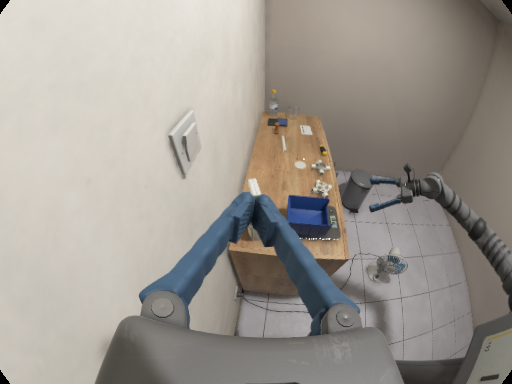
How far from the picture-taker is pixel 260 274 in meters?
0.896

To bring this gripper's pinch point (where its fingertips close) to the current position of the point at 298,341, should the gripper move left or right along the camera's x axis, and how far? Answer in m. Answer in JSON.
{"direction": "right", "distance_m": 0.017}

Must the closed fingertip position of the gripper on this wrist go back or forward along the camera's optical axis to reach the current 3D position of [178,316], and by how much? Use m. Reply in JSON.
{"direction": "back", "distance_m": 0.121}

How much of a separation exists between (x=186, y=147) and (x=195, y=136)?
3.8 cm

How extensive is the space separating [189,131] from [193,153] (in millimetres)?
50

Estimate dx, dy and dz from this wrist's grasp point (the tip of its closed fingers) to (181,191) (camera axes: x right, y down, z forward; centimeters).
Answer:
(-13.1, -1.6, 14.3)

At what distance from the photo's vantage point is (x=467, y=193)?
1243 millimetres

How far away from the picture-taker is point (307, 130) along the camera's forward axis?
1.258 meters

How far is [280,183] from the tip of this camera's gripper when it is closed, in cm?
75.5

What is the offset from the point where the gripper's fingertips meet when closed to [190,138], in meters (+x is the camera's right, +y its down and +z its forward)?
(-0.107, -0.105, 0.119)

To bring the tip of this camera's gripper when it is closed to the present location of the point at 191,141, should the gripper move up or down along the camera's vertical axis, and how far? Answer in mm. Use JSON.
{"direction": "up", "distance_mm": 102}

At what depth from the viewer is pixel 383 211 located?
1.735 m

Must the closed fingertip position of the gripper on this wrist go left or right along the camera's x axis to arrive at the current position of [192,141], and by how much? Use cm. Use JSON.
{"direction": "left", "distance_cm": 10.9}

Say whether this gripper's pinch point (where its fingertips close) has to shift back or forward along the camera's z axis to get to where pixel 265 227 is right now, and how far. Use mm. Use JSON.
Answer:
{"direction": "back", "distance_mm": 32}

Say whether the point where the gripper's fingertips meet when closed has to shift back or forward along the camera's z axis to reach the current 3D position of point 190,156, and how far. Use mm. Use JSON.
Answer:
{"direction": "forward", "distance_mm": 136}

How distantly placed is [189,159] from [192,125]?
0.060 meters

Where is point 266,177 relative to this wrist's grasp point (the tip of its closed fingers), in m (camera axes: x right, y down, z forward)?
(0.056, -0.088, 0.772)

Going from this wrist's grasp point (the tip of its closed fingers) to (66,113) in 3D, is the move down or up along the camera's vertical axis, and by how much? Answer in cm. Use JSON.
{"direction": "up", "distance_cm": 7.8}

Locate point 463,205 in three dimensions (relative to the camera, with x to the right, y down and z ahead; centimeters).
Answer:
(77.1, 5.0, 38.7)

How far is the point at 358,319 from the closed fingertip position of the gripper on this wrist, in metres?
0.131
